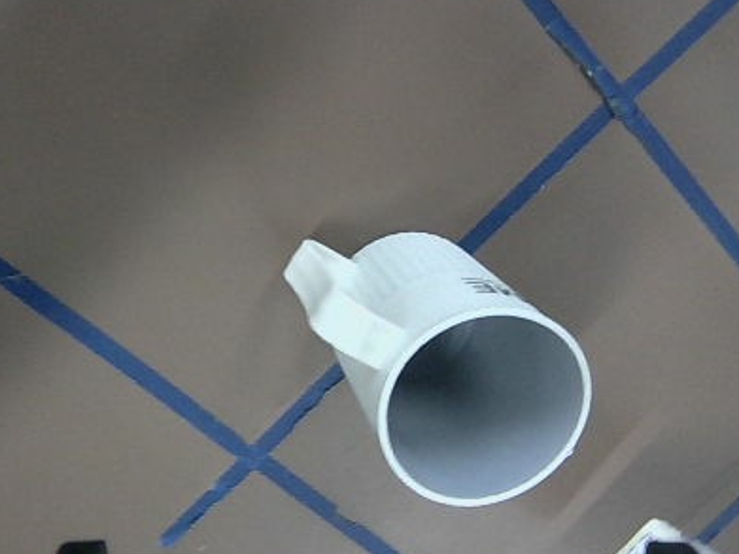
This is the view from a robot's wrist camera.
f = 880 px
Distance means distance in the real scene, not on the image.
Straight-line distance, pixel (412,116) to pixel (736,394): 25 cm.
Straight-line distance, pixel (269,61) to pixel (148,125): 6 cm.
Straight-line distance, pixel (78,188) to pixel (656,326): 29 cm.
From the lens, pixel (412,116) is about 38 cm away.
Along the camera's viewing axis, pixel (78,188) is 35 cm out.
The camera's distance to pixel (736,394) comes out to 49 cm.
